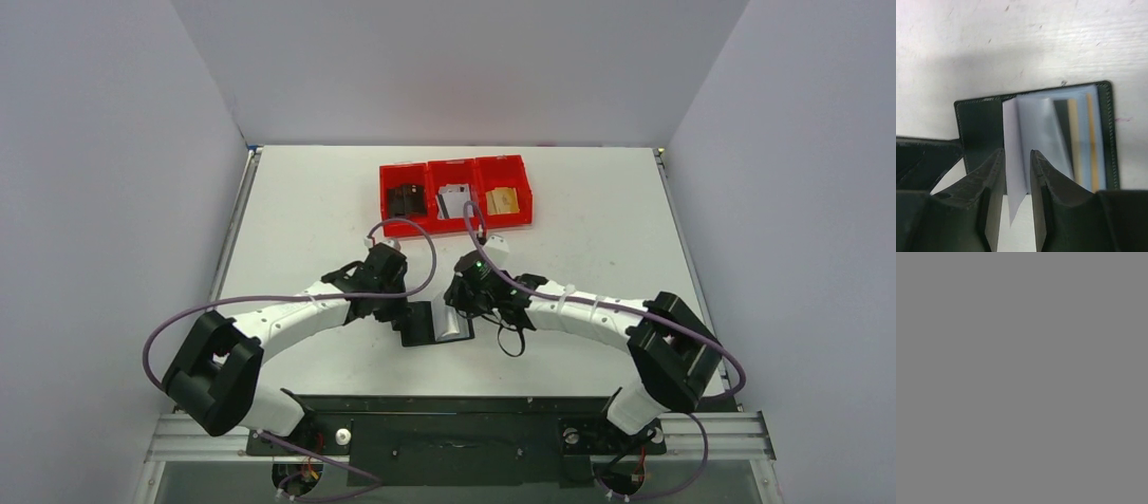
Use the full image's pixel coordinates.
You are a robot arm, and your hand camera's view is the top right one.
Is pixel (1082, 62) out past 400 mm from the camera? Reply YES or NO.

NO

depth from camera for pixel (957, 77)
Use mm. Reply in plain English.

I'd say 251 mm.

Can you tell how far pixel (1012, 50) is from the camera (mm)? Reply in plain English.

About 213 mm from the camera.

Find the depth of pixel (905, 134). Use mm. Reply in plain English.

319 mm.

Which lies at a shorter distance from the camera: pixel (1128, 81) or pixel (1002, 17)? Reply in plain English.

Pixel (1128, 81) is nearer the lens.

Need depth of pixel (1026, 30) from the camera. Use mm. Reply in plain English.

I'd say 202 mm.

